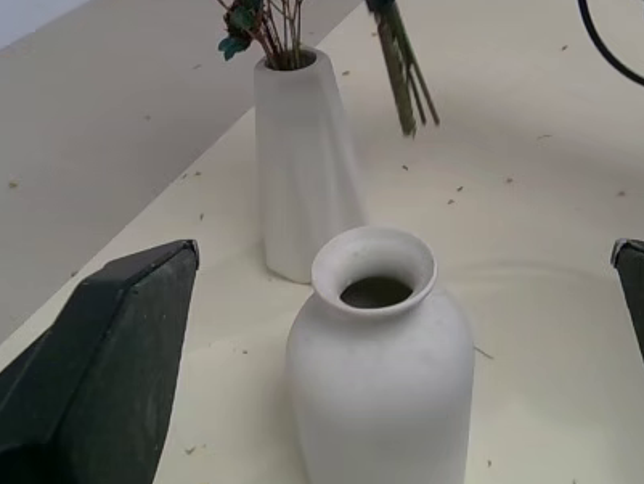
Would the surface at (x=283, y=309) be farther from the viewpoint than the surface at (x=366, y=369)? Reply YES or NO.

YES

Of the surface at (x=471, y=182) and the surface at (x=285, y=258), is the latter farther from the camera? Reply YES or NO.

NO

Please tell me whether the surface at (x=466, y=216) or the surface at (x=270, y=410) is farther from the camera.

The surface at (x=466, y=216)

Is the surface at (x=201, y=426) less than 150 millimetres away from where the picture was taken? Reply YES or NO.

NO

What's the distance between the surface at (x=283, y=309) and the surface at (x=285, y=258)?

32 millimetres

How long would a straight line from the surface at (x=466, y=216) to the surface at (x=201, y=426) be?

225 millimetres

how far between the surface at (x=270, y=410) and the surface at (x=471, y=182)

230 millimetres

